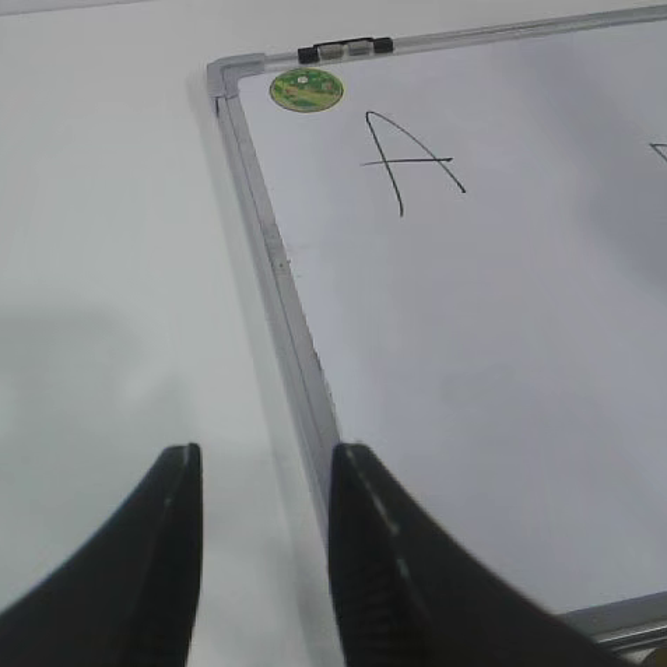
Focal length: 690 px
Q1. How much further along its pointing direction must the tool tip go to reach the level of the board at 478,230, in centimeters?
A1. Looks like 35.6 cm.

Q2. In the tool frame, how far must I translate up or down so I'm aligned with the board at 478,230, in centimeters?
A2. Go 3.9 cm down.

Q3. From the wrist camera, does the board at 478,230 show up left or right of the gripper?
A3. Right, that's it.

